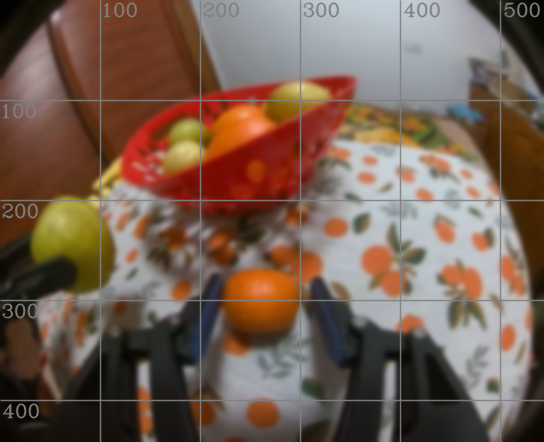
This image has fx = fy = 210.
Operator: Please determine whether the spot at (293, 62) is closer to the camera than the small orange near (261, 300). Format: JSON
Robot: {"value": false}
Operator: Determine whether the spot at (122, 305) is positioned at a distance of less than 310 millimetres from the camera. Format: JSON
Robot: {"value": true}
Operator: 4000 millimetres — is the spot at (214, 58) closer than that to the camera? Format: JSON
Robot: {"value": true}
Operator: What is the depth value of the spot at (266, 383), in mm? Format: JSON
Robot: {"value_mm": 101}
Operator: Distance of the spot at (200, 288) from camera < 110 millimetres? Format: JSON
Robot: {"value": false}
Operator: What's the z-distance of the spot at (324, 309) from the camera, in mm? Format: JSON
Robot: {"value_mm": 88}
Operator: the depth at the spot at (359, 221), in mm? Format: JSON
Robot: {"value_mm": 167}
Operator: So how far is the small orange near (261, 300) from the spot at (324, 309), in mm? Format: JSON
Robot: {"value_mm": 32}
